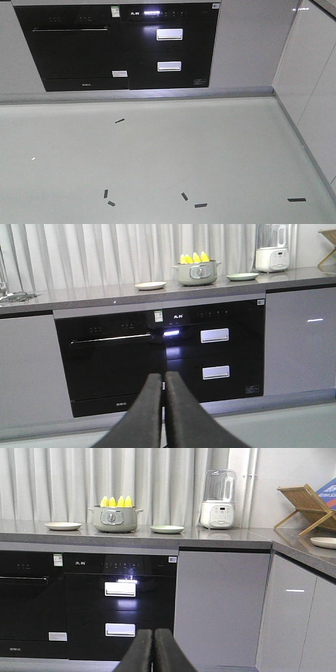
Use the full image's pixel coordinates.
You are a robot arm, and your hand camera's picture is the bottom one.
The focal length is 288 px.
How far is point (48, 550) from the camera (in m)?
1.466
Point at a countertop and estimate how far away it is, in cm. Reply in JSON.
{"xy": [143, 535], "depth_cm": 149.9}
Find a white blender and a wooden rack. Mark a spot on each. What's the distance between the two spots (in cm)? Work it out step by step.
White blender: pixel (219, 500), depth ≈ 183.7 cm
Wooden rack: pixel (309, 506), depth ≈ 170.5 cm
Difference in the image plane ≈ 50.0 cm
Depth difference = 183.7 - 170.5 = 13.2 cm
Distance = √(difference in the image plane² + depth difference²) = √(50.0² + 13.2²) = 51.7 cm
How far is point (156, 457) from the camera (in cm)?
192.3
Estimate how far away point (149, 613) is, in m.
1.559
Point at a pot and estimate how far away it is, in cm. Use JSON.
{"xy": [112, 519], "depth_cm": 149.3}
